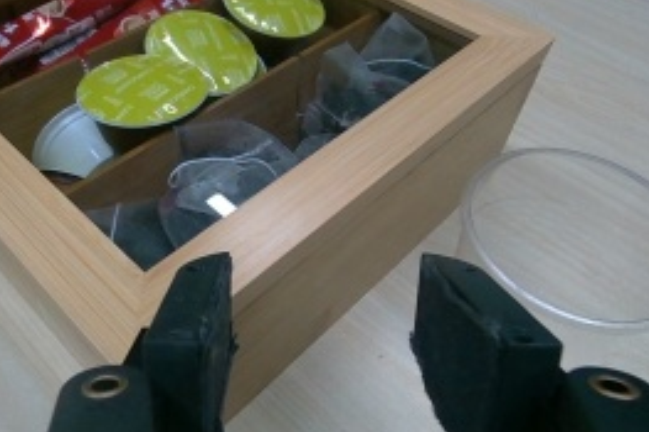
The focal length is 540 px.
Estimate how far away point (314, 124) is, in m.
0.254
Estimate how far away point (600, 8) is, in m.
0.422
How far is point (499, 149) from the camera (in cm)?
28.4
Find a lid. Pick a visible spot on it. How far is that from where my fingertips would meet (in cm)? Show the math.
Where the fingertips would meet: pixel (320, 290), depth ≈ 11.2 cm
Lid: pixel (272, 6), depth ≈ 26.8 cm
Ahead = object depth - fingertip depth = 26.8 - 11.2 = 15.6 cm
Right of the fingertips ≈ -1.1 cm
Down from the fingertips ≈ -13.3 cm
Total distance = √(ahead² + right² + down²) = √(15.6² + (-1.1)² + (-13.3)²) = 20.5 cm
